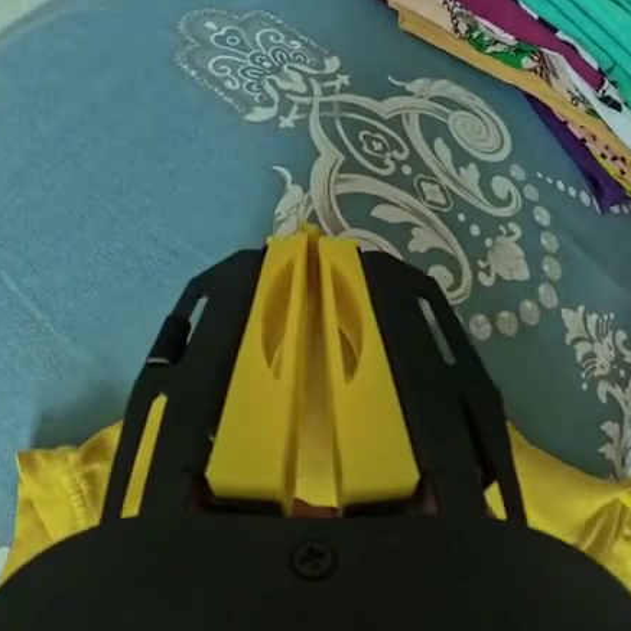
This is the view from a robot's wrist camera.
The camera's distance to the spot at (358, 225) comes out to 0.246 metres.
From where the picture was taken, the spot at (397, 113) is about 0.271 metres away.
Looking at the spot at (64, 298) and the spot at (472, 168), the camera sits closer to the spot at (64, 298).
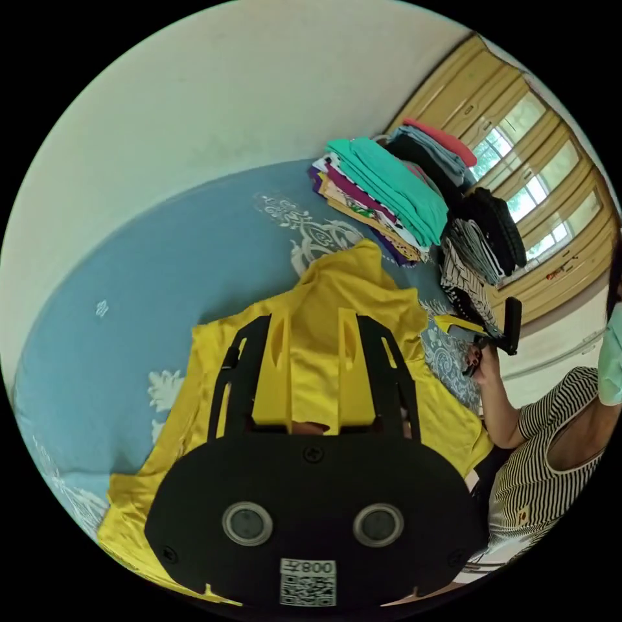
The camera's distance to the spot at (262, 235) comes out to 0.299 metres.
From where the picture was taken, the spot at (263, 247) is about 0.290 metres away.
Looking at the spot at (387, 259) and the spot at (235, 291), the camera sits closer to the spot at (235, 291).
